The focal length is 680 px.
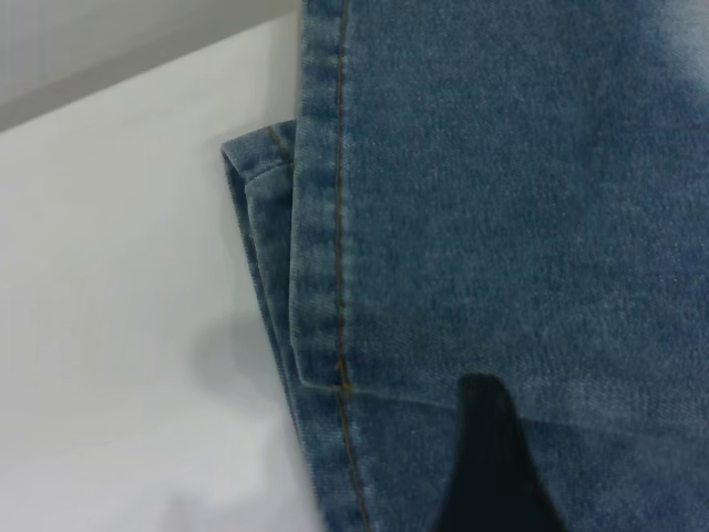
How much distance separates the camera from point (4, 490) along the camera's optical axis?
22.3 cm

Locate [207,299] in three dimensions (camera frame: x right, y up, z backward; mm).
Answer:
(-55, -10, -243)

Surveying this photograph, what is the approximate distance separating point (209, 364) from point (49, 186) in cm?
8.9

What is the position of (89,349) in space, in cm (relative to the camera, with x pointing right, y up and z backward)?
(-9.5, -2.7, -23.8)

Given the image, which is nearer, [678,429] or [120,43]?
[678,429]

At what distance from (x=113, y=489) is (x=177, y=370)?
0.043 meters

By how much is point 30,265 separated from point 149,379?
59mm

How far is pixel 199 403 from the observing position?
9.23 inches

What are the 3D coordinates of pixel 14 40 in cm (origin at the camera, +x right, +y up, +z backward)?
(-14.1, 9.5, -27.8)

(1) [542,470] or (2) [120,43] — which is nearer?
(1) [542,470]

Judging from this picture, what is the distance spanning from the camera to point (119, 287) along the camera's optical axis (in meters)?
0.244

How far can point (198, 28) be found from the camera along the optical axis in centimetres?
28.7

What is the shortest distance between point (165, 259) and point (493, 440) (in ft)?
0.576

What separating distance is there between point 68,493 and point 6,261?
0.276 ft

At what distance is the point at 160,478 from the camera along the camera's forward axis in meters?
0.227

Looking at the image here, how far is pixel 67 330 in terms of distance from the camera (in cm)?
23.9

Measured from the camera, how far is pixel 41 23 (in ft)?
0.917

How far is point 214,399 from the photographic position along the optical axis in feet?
0.771

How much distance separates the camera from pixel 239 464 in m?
0.230

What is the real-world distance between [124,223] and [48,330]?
46 millimetres
